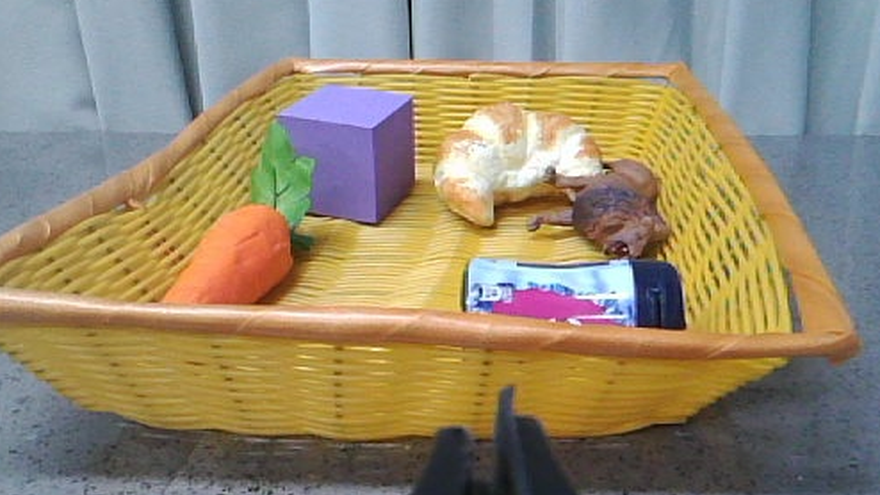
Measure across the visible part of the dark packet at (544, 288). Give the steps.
Real size ≈ 7.8 cm
Edges: (463, 285), (684, 295)
Size in the image = √((684 − 463)² + (295 − 285)²) = 221 px
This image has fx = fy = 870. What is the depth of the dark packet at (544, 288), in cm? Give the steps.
Distance = focal length × real size / size in the image = 870 × 7.8 / 221 = 30.7 cm
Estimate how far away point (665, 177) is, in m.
0.507
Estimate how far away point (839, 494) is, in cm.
28.3
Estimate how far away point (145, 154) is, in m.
0.712
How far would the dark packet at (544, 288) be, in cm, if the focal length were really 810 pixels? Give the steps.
Distance = focal length × real size / size in the image = 810 × 7.8 / 221 = 28.6 cm
